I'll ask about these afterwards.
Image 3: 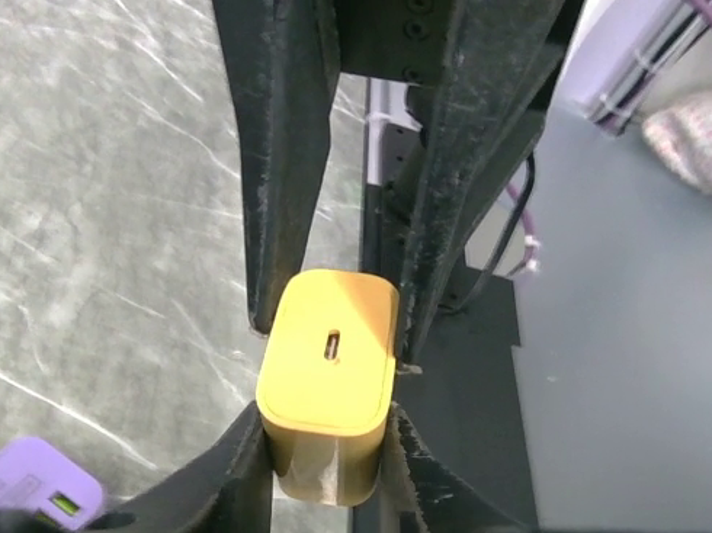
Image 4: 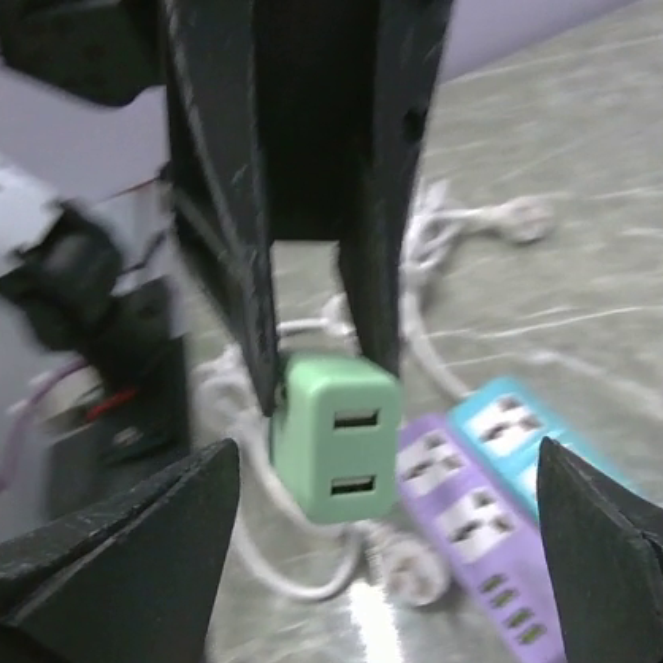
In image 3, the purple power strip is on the left.
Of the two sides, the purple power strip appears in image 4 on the right.
